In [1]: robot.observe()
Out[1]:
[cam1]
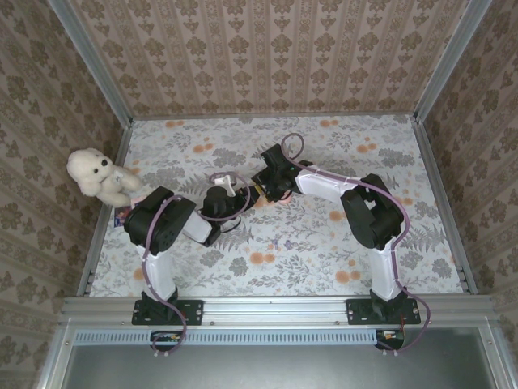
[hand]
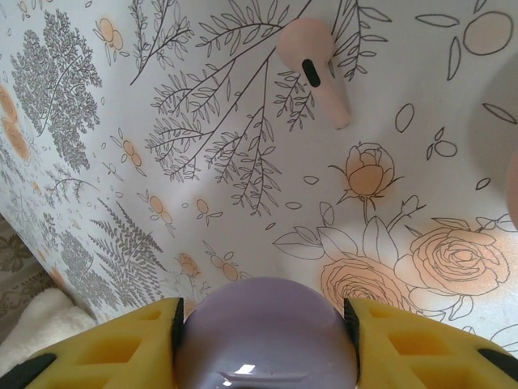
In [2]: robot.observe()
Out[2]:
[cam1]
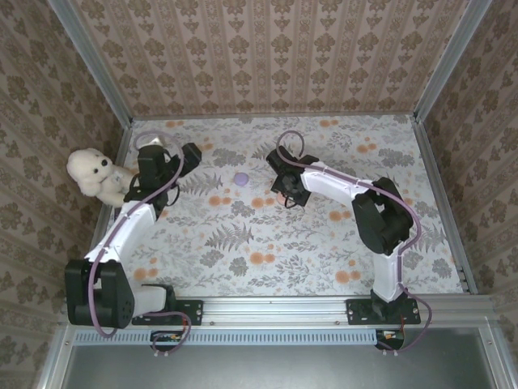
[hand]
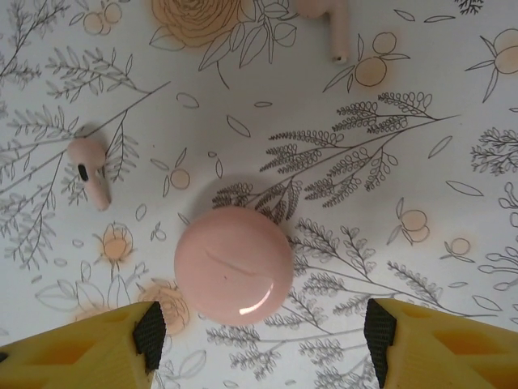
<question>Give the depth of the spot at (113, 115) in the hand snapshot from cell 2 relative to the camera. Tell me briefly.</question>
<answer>Close to 14.2 cm.</answer>
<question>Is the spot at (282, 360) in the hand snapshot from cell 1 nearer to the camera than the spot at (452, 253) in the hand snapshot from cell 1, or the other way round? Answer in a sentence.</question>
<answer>The spot at (282, 360) in the hand snapshot from cell 1 is closer to the camera.</answer>
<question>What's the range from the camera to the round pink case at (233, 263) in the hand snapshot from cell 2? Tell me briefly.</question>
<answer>11.9 cm or so.</answer>
